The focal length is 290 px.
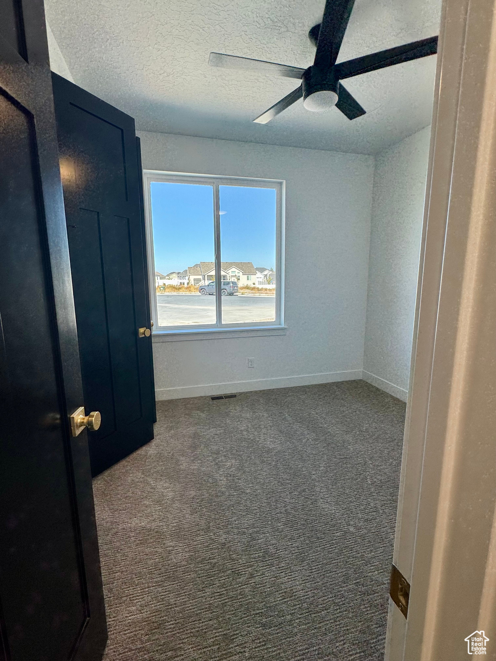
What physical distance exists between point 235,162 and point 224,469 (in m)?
2.96

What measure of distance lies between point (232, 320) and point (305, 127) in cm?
207

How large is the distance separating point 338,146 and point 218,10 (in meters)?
2.02

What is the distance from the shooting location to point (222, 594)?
126cm

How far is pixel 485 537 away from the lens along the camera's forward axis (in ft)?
1.07

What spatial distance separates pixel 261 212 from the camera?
132 inches

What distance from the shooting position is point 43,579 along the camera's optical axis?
70 cm

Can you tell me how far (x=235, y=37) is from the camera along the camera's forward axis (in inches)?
66.6

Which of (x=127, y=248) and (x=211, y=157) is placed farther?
(x=211, y=157)

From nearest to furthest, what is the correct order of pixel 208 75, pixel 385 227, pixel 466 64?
pixel 466 64, pixel 208 75, pixel 385 227

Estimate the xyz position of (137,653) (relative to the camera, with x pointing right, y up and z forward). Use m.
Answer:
(-0.41, -1.19, 1.07)

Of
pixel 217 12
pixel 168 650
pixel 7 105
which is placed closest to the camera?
pixel 7 105

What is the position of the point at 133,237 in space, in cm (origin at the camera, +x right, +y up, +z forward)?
(-85, 69, 216)

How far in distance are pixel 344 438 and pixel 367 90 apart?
108 inches

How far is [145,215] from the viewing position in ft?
9.92

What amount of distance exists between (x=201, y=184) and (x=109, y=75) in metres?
1.25

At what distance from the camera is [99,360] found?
1.94 meters

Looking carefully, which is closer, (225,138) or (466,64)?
(466,64)

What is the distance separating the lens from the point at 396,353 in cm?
330

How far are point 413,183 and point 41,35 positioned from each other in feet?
10.4

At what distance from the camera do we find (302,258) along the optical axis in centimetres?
343

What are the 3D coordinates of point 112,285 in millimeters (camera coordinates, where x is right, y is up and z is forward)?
(-930, 309, 1997)
